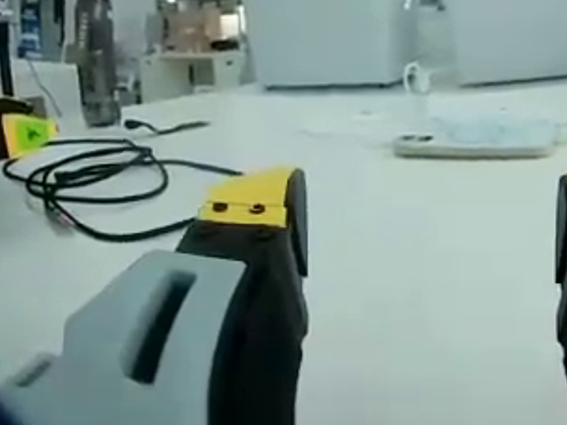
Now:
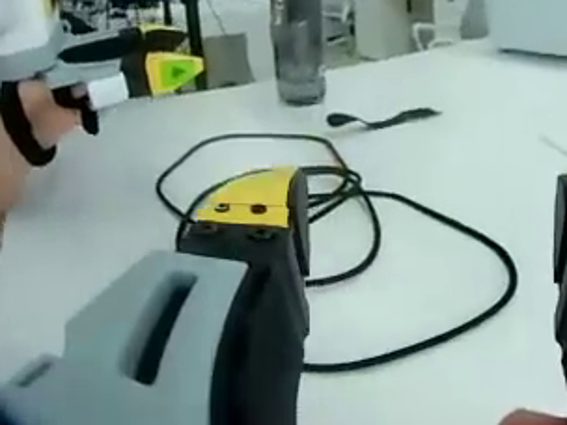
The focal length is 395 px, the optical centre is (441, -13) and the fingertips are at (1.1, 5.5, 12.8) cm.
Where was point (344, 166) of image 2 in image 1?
[139, 146]
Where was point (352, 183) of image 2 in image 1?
[148, 155]
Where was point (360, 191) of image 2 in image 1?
[155, 157]
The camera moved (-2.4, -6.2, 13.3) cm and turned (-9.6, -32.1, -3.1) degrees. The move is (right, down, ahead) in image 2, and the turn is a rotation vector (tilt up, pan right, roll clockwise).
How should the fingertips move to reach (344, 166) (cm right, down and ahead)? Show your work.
In image 1: (139, 146)
Lens distortion: too large to triangulate
Depth: about 31.6 cm
Right of the camera: about -8.6 cm
Down from the camera: about 15.9 cm
Offset = (right, down, depth) - fingertips = (-8.6, 15.9, 31.6) - (1.1, 5.5, 12.8) = (-9.7, 10.4, 18.8) cm
If I closed now, would that point be between the fingertips? no
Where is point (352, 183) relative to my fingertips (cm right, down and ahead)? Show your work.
In image 1: (148, 155)
Lens distortion: too large to triangulate
Depth: about 28.5 cm
Right of the camera: about -7.2 cm
Down from the camera: about 15.9 cm
Offset = (right, down, depth) - fingertips = (-7.2, 15.9, 28.5) - (1.1, 5.5, 12.8) = (-8.3, 10.4, 15.7) cm
If I closed now, would that point be between the fingertips? no
